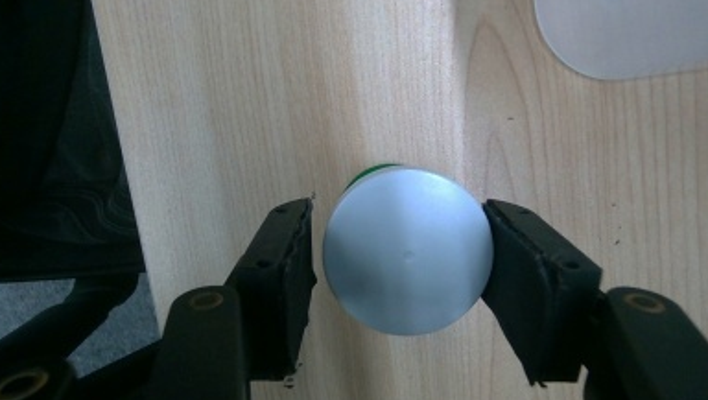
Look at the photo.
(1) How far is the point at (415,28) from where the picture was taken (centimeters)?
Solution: 13.9 centimeters.
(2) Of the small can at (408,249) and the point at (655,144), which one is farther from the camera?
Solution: My answer is the point at (655,144).
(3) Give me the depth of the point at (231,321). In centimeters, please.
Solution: I'd say 6.4 centimeters.
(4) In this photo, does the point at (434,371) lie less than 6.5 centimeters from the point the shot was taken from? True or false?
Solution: false
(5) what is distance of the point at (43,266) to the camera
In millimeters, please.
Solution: Its depth is about 281 millimeters.
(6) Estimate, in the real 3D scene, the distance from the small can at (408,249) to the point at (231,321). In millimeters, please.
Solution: That's roughly 40 millimeters.
